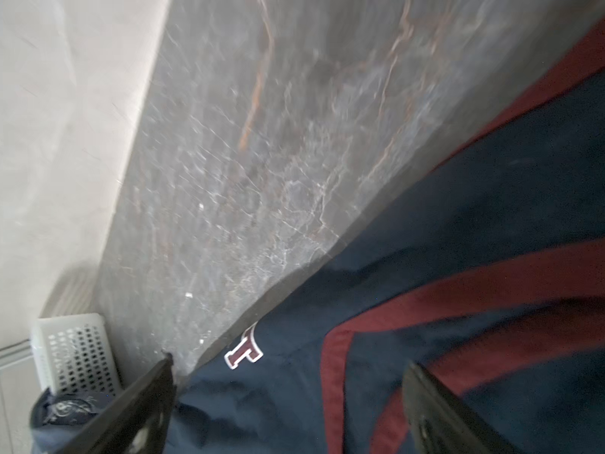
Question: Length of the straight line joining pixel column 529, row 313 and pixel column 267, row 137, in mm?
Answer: 175 mm or so.

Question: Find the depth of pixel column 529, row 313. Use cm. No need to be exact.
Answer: 11 cm.

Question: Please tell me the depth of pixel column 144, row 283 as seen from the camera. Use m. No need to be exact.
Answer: Approximately 0.37 m.

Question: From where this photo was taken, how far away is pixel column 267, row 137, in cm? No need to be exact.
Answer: The depth is 19 cm.

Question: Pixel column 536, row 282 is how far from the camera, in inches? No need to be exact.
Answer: Approximately 4 in.

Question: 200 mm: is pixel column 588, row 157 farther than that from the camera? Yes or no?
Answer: no

